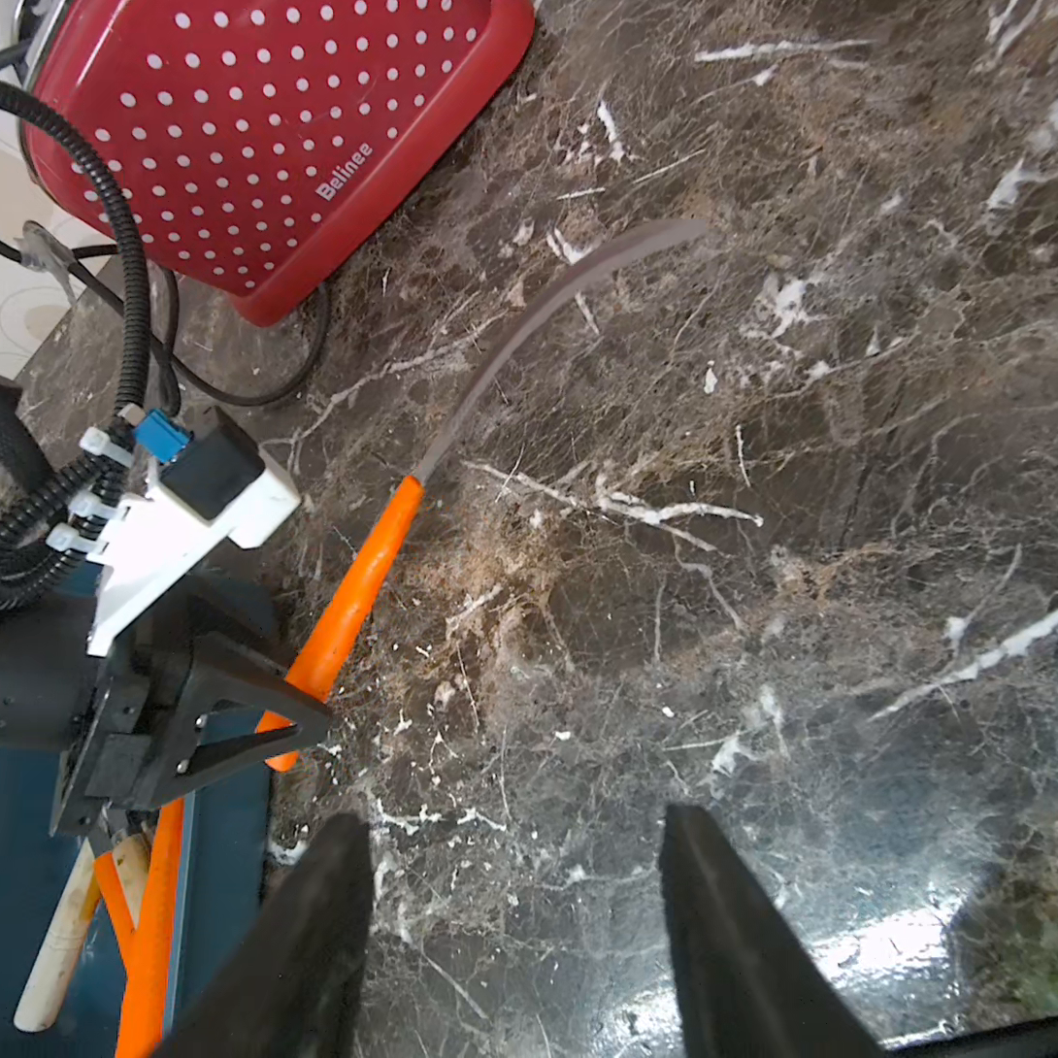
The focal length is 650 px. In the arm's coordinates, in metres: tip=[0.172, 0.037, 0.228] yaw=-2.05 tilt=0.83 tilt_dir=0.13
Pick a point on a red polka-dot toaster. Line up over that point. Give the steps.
Red polka-dot toaster: pixel (277, 49)
Where the gripper would land: (795, 687)
Offset right in the picture ≈ -0.204 m
Offset up in the picture ≈ 0.290 m
Picture right, in the arm's axes = (cos(yaw), sin(yaw)) = (cos(-2.05), sin(-2.05)) = (-0.461, -0.887)
Picture up, in the arm's axes = (-sin(yaw), cos(yaw)) = (0.887, -0.461)
Move = offset right × picture right + offset up × picture up = -0.204 × (-0.461, -0.887) + 0.290 × (0.887, -0.461) = (0.351, 0.047) m
Target = tip + move = (0.172, 0.037) + (0.351, 0.047) = (0.523, 0.084) m
Distance to move = √(0.351² + 0.047²) = 0.354 m
Lined up before the move (within 0.02 m)? 0.354 ≥ 0.02, so no
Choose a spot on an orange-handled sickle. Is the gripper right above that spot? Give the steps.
Orange-handled sickle: pixel (341, 623)
Where the gripper would land: (795, 687)
Offset right in the picture ≈ -0.188 m
Offset up in the picture ≈ 0.023 m
Picture right, in the arm's axes = (cos(yaw), sin(yaw)) = (cos(-2.05), sin(-2.05)) = (-0.461, -0.887)
Picture up, in the arm's axes = (-sin(yaw), cos(yaw)) = (0.887, -0.461)
Move = offset right × picture right + offset up × picture up = -0.188 × (-0.461, -0.887) + 0.023 × (0.887, -0.461) = (0.107, 0.156) m
Target = tip + move = (0.172, 0.037) + (0.107, 0.156) = (0.279, 0.193) m
Distance to move = √(0.107² + 0.156²) = 0.189 m
Lined up (within 0.02 m)? 0.189 ≥ 0.02, so no
